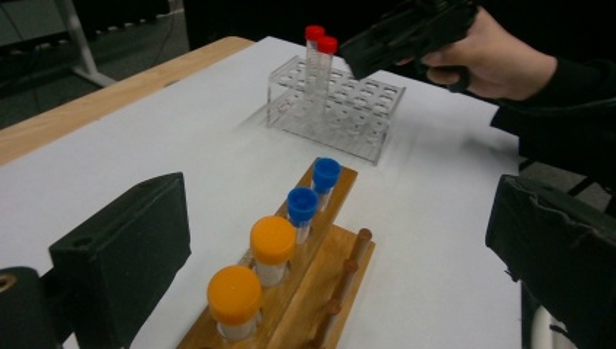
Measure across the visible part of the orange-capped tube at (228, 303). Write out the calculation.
True span: about 1.9 cm
Edge pixels: (209, 308), (260, 297)
Span in pixels = sqrt((260 - 209)^2 + (308 - 297)^2) = 52 px
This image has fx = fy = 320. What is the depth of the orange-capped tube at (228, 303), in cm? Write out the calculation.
Depth = focal length * true span / span in pixels = 320 * 1.9 / 52 = 11.7 cm
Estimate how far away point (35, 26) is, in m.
1.394
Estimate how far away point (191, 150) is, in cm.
37.2
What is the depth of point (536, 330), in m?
0.289
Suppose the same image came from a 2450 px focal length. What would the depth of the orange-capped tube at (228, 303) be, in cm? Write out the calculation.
Depth = focal length * true span / span in pixels = 2450 * 1.9 / 52 = 89.5 cm
